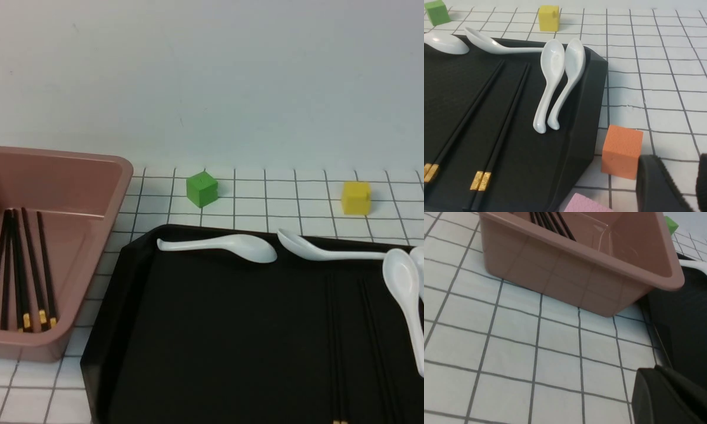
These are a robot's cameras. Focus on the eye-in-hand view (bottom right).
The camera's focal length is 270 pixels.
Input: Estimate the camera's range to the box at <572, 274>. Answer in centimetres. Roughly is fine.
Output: Approx. 28 cm.
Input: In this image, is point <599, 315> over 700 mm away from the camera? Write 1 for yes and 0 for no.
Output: 0
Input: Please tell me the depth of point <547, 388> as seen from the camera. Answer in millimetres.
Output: Approx. 240 mm.
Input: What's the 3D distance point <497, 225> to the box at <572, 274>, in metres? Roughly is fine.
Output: Approx. 0.09 m.
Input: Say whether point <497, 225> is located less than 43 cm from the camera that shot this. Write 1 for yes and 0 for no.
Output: 1
